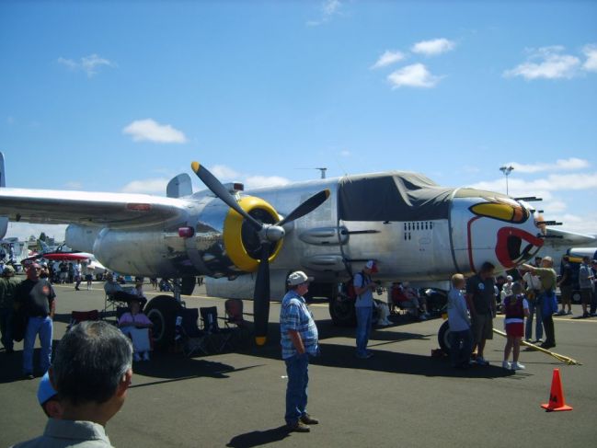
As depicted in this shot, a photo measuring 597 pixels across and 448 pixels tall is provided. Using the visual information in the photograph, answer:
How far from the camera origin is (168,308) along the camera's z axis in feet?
37.6

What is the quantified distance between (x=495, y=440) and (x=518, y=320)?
12.3 feet

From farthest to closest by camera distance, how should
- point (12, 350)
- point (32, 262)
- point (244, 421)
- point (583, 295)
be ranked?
point (583, 295), point (12, 350), point (32, 262), point (244, 421)

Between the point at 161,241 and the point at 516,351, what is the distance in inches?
292

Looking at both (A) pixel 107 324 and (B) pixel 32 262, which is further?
(B) pixel 32 262

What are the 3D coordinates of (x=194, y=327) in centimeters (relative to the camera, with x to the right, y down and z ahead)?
(-210, 210, 1092)

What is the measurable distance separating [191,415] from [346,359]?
4015 mm

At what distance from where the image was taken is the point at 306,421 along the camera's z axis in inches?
233

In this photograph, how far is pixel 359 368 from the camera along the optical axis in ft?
29.2

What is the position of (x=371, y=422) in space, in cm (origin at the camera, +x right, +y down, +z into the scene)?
(79, 217, 590)

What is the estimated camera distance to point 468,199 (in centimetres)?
1070

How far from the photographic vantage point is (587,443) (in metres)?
5.17

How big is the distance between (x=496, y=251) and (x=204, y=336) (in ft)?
19.4

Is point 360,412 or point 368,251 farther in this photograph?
point 368,251

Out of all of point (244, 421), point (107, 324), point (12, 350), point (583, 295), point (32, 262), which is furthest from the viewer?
point (583, 295)

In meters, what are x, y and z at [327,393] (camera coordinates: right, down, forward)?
(0.40, 2.28, 7.29)

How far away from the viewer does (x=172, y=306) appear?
37.7 feet

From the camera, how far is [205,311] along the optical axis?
1119cm

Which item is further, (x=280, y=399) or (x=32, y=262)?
(x=32, y=262)

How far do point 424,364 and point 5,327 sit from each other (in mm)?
8362

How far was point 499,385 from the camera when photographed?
24.7 ft

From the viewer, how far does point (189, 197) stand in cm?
1220

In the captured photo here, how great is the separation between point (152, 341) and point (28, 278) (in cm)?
308
